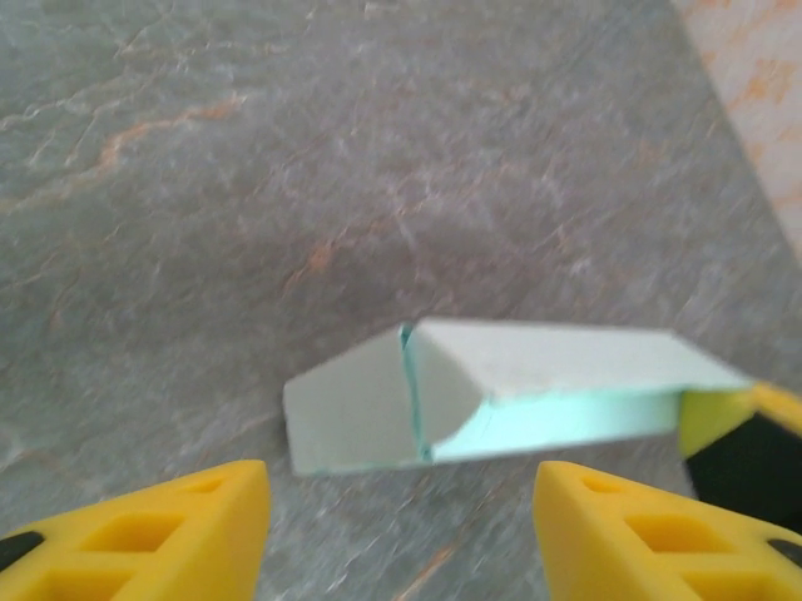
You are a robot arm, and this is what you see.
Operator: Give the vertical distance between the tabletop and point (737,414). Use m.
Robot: About 0.129 m.
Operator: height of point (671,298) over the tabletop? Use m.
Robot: About 0.000 m.
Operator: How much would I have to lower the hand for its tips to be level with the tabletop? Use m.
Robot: About 0.150 m.
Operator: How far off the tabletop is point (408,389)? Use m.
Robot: About 0.113 m.
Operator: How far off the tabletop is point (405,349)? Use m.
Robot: About 0.113 m.
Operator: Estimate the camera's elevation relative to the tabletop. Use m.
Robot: About 0.239 m.
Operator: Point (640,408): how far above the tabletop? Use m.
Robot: About 0.103 m.
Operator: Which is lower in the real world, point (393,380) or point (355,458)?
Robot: Point (355,458).
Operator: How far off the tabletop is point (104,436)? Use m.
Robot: About 0.000 m.
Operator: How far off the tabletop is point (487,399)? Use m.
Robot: About 0.142 m.
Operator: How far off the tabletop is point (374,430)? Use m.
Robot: About 0.090 m.
